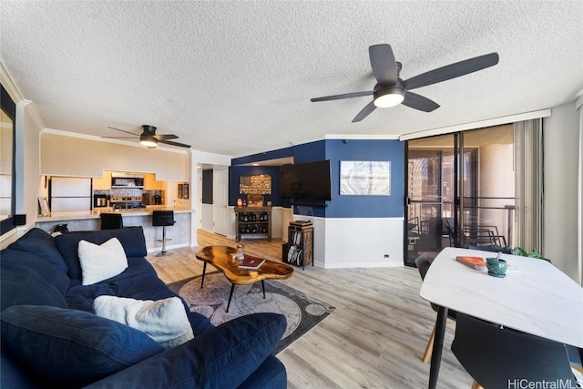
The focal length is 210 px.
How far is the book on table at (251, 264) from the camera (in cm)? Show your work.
Edges: (239, 264), (263, 264)
True size ~ 28.8 cm
Size in pixels = 263 - 239 = 24 px
Distance = focal length * true size / size in pixels = 210 * 28.8 / 24 = 252.0 cm
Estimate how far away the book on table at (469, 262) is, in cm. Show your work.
Edges: (456, 258), (486, 265)
True size ~ 26.7 cm
Size in pixels = sqrt((486 - 456)**2 + (265 - 258)**2) = 31 px
Distance = focal length * true size / size in pixels = 210 * 26.7 / 31 = 180.9 cm
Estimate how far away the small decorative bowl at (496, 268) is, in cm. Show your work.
Edges: (486, 267), (507, 267)
True size ~ 15.7 cm
Size in pixels = 507 - 486 = 21 px
Distance = focal length * true size / size in pixels = 210 * 15.7 / 21 = 157.0 cm
